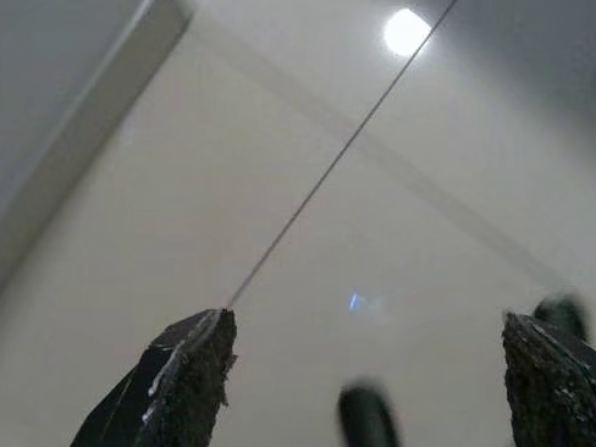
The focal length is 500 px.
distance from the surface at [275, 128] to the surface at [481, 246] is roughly 325 mm
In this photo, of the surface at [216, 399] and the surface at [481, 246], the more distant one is the surface at [481, 246].
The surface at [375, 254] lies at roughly 674 mm from the camera.
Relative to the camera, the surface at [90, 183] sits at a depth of 695 mm.
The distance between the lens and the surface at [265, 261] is 679 mm.
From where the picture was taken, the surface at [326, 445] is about 650 mm away.
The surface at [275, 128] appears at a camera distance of 699 mm.
